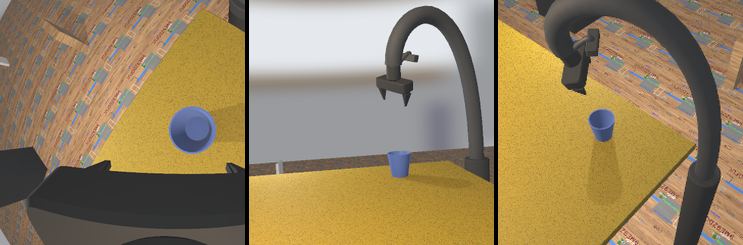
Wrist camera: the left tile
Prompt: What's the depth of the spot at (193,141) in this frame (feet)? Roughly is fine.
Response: 1 foot.

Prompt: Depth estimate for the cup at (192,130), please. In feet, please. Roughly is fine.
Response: 1 foot.

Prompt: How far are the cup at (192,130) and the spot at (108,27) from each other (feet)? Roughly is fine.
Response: 5 feet.

